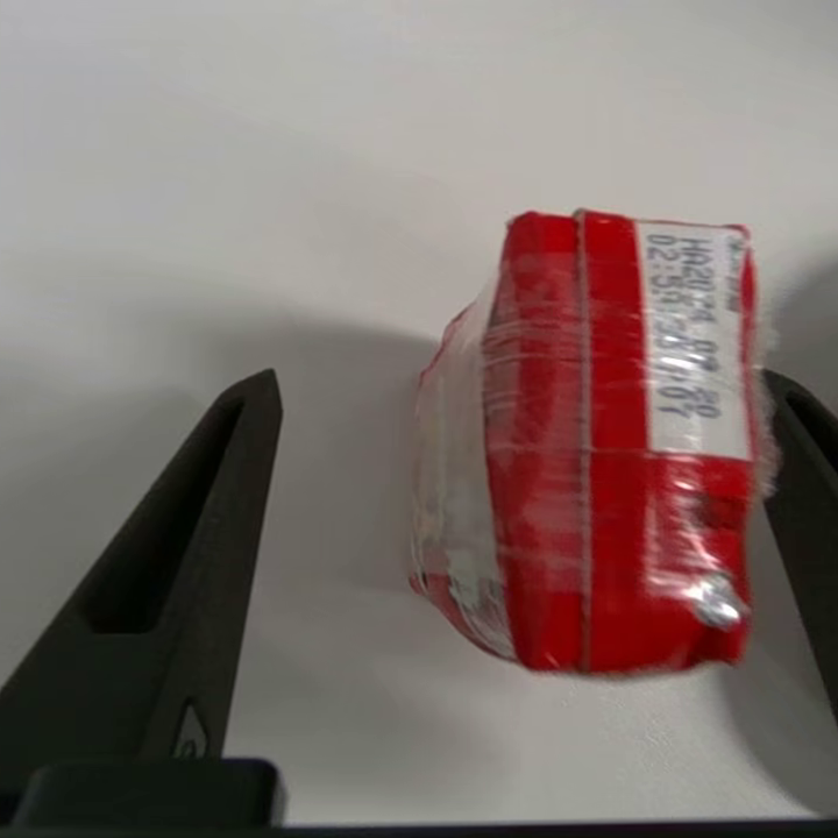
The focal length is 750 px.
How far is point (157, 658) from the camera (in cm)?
7.1
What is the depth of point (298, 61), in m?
0.176
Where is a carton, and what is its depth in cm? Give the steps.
Position in the image: (588, 442)
Endpoints: (582, 673), (607, 213)
Size in the image = √((607 - 582)² + (673 - 213)²) = 461 px
Physical size ≈ 5.5 cm
Depth = focal length · physical size / size in the image = 750 · 5.5 / 461 = 8.9 cm
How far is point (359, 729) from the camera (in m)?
0.156
